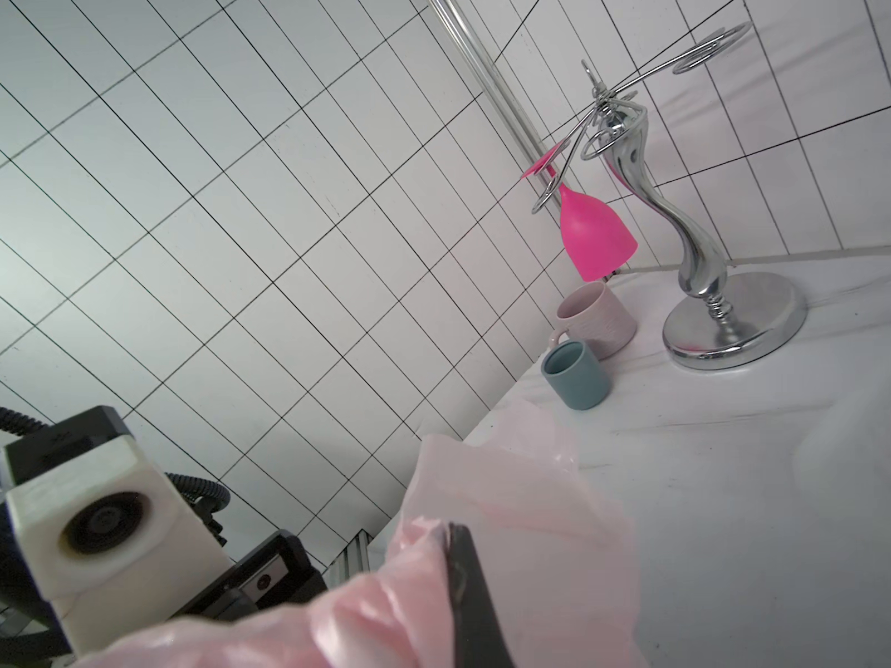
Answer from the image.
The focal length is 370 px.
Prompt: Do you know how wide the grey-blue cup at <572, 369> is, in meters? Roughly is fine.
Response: 0.07 m

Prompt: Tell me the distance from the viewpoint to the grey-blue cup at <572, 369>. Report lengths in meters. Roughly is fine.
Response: 0.52 m

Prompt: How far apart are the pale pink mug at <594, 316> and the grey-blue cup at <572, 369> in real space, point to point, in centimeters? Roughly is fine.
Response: 10 cm

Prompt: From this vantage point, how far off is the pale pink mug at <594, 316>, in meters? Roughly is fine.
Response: 0.57 m

